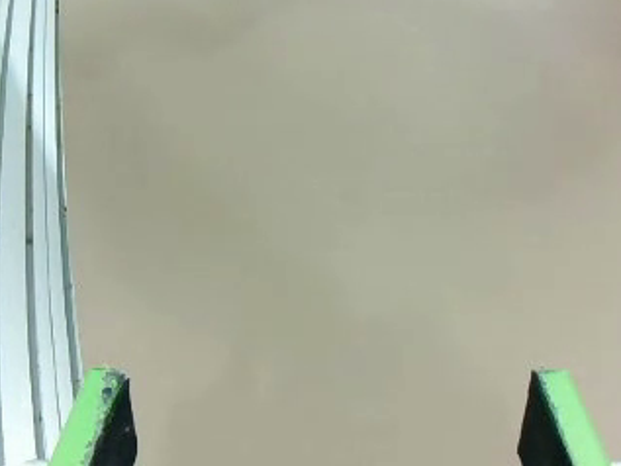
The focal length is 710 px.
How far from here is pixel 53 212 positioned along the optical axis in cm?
58.4

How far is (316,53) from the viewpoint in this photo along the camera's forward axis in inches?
21.01

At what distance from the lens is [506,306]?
391 millimetres

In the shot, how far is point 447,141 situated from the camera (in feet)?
1.582

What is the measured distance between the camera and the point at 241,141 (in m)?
0.455

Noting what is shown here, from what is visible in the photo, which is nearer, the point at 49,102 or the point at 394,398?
the point at 394,398

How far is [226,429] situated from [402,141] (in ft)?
0.790

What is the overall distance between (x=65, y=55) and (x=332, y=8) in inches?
8.94

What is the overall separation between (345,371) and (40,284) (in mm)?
295

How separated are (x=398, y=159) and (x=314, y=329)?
149 mm

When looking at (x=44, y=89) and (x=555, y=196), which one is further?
(x=44, y=89)

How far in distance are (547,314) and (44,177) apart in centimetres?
44.8

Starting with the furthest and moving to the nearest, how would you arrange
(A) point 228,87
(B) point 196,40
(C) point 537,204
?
(B) point 196,40 > (A) point 228,87 > (C) point 537,204

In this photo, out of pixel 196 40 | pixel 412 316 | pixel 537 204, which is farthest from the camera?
pixel 196 40

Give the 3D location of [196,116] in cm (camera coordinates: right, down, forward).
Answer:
(-7.6, -7.8, 46.8)

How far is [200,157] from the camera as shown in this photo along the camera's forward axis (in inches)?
17.36

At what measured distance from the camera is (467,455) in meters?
0.326

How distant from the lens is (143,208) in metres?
0.407

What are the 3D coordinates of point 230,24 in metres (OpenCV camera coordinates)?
(-0.065, -0.167, 0.550)

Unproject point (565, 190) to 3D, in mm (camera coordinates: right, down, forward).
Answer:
(174, -28, 462)

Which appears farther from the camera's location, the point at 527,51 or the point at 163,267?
the point at 527,51

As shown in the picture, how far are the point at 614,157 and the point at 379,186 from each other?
19.3cm

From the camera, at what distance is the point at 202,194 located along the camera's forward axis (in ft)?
1.379
